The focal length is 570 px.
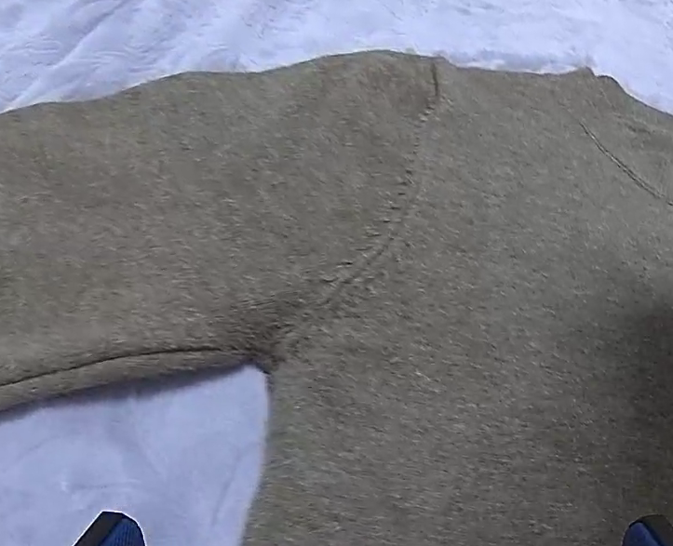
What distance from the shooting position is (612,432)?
183 millimetres

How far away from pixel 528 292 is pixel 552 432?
56 millimetres

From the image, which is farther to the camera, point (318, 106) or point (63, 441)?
point (318, 106)

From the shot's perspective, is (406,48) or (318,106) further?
(406,48)

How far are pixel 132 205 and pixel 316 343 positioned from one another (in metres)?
0.085

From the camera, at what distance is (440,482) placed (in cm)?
16.5

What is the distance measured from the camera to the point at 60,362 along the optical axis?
6.25 inches

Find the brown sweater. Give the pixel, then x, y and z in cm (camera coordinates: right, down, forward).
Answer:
[469,369], at (4.5, 3.2, 18.9)

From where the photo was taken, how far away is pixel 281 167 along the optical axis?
0.222m

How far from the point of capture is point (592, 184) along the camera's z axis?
25.9cm

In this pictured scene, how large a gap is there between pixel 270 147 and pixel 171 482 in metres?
0.133

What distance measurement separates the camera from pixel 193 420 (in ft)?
0.553

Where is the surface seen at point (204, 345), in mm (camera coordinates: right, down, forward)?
(-41, 22, 172)

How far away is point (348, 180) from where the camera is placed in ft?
0.745

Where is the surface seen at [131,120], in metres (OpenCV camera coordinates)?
(-0.086, -0.066, 0.227)

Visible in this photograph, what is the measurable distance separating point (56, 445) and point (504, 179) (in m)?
0.208

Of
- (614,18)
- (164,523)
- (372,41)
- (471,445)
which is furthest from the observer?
(614,18)

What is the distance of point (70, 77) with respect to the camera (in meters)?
0.243
